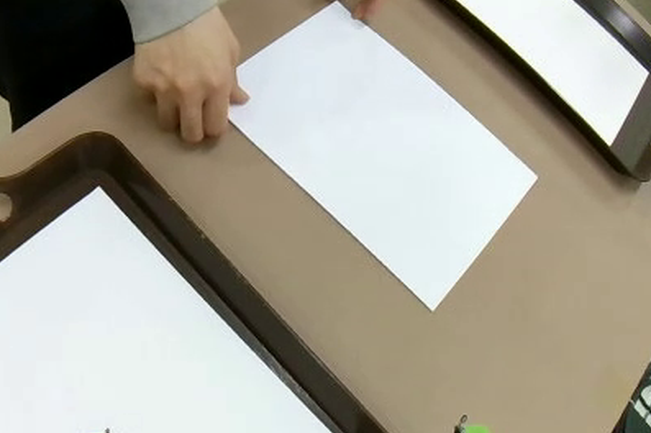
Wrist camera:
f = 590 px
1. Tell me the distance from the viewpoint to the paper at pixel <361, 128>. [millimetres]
The distance between the lens and the paper at pixel <361, 128> is 565 millimetres.
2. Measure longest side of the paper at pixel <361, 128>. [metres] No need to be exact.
From one end to the other, the paper at pixel <361, 128> is roughly 0.29 metres.
